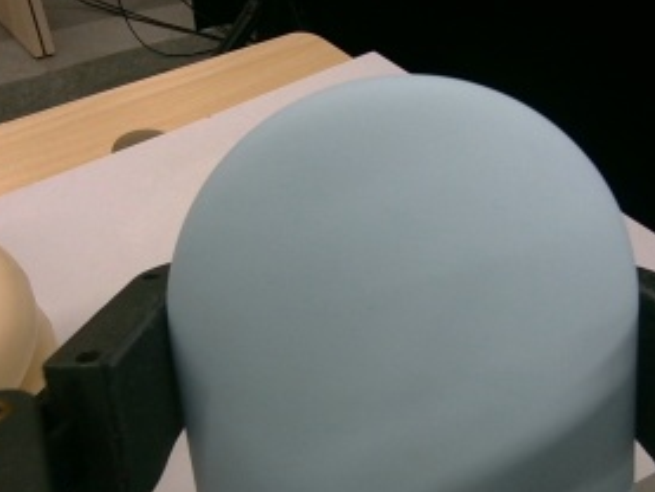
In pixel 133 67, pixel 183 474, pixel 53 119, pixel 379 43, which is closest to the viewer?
pixel 183 474

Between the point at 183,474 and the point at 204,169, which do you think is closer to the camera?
the point at 183,474

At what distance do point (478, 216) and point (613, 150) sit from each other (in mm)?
896

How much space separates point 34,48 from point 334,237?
1887mm

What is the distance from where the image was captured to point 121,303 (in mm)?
84

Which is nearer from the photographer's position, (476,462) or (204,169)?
(476,462)

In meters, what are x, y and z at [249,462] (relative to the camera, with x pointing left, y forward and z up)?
(0.012, 0.077, -0.032)

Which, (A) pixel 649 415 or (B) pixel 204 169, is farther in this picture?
(B) pixel 204 169

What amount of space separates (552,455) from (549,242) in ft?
0.100

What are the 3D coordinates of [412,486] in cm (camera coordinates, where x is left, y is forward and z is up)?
(-1.2, 7.0, -3.3)

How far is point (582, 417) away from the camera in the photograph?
0.234ft

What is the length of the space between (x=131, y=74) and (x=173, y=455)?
160.9 centimetres

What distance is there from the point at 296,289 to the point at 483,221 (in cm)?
2.7

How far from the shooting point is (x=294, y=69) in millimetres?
521

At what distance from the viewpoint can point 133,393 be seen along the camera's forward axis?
0.237ft

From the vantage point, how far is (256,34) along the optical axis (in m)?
1.427

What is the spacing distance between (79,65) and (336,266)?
5.972ft

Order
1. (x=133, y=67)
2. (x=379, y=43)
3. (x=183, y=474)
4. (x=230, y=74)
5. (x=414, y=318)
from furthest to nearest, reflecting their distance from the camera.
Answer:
1. (x=133, y=67)
2. (x=379, y=43)
3. (x=230, y=74)
4. (x=183, y=474)
5. (x=414, y=318)

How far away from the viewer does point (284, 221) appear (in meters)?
0.072

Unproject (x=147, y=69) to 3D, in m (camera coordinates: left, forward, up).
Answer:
(0.568, 1.659, 0.559)

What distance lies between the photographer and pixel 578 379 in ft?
0.230

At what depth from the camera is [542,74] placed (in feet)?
2.918

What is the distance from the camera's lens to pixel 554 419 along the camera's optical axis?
0.229ft
